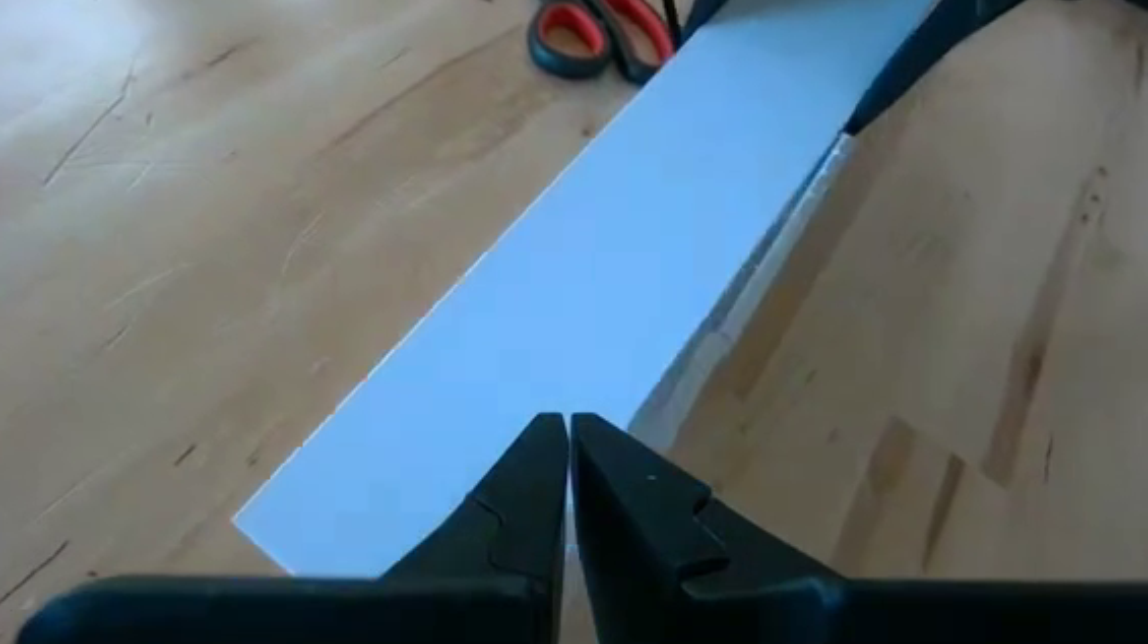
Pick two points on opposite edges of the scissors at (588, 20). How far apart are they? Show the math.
Actual size ≈ 6.7 cm
Endpoints: (534, 16), (668, 27)
Size in pixels = √((668 - 534)² + (27 - 16)²) = 134 px
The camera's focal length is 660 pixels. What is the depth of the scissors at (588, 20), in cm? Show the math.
Distance = focal length × actual size / size in pixels = 660 × 6.7 / 134 = 33.0 cm
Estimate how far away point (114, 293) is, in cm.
20.4
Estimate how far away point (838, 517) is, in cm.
20.4
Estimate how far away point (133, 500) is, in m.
0.17
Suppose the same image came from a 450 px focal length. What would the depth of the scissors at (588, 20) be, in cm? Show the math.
Distance = focal length × actual size / size in pixels = 450 × 6.7 / 134 = 22.5 cm
